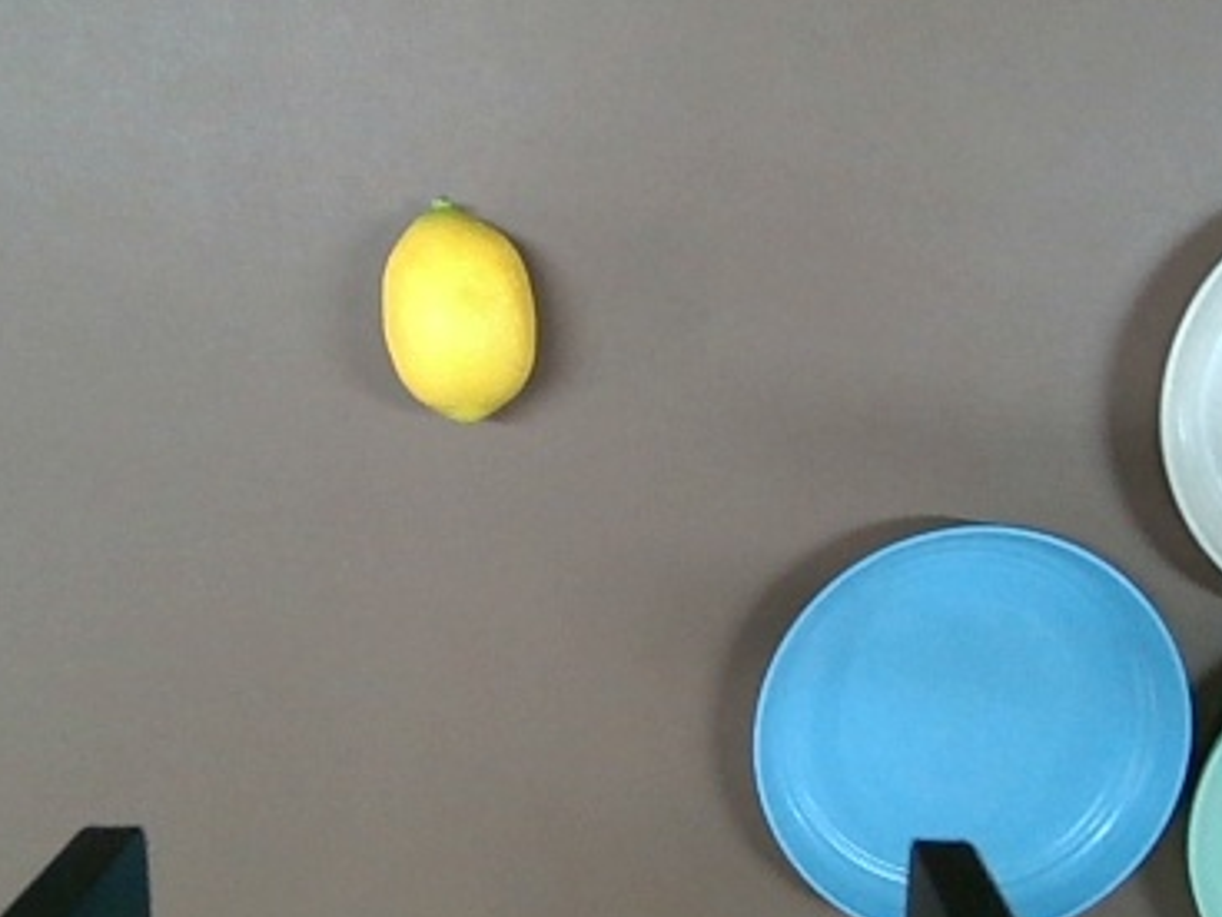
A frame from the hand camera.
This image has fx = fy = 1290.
- Width across the lemon, please. Answer in a sentence.
- The width of the lemon is 0.061 metres.
- What's your best estimate of how long the lemon is? Answer in a sentence.
- The overall length of the lemon works out to 0.088 metres.
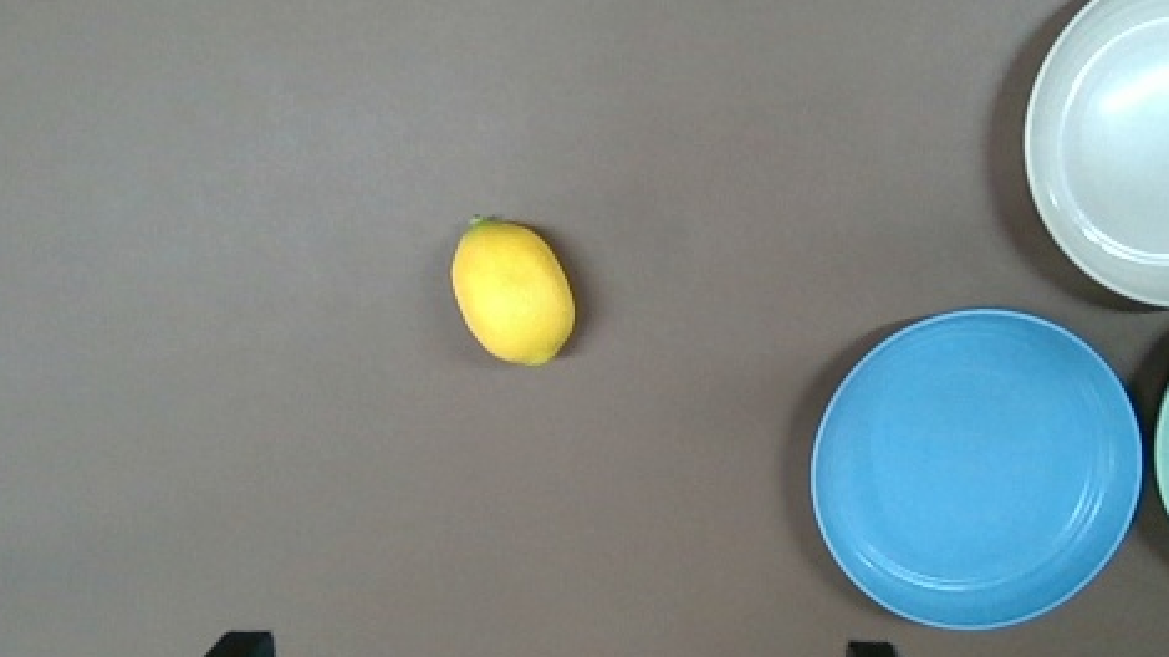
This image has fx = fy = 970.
- Width across the blue plate @ x=976, y=449, please. Answer in a sentence.
- The width of the blue plate @ x=976, y=449 is 0.196 metres.
